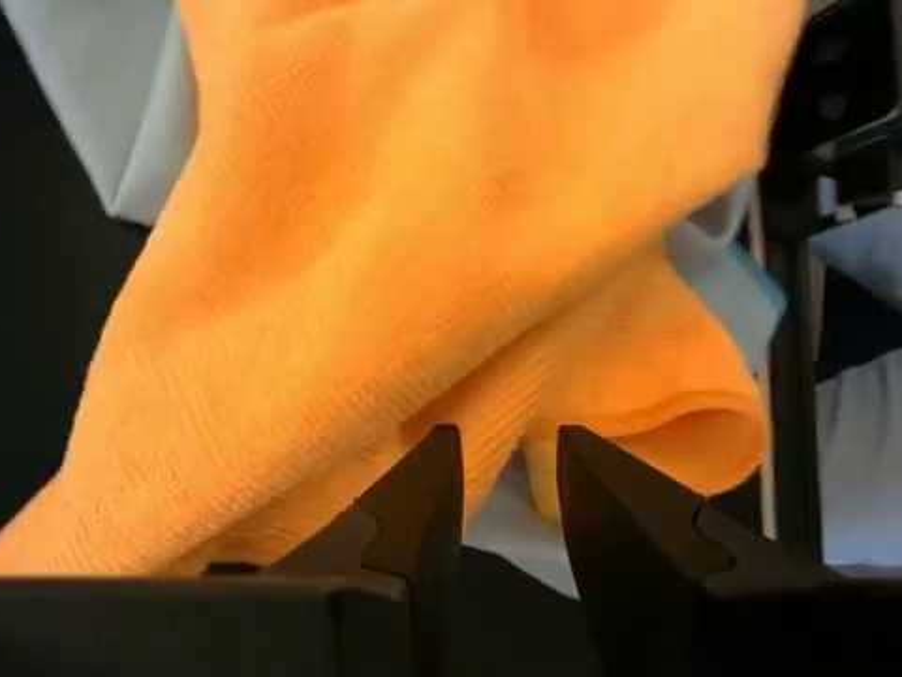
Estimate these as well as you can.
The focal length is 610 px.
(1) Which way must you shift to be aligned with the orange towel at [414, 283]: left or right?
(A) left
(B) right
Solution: A
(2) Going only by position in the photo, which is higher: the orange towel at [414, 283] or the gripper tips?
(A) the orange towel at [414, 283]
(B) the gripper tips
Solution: A
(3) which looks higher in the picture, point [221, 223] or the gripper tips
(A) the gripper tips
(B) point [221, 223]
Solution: B
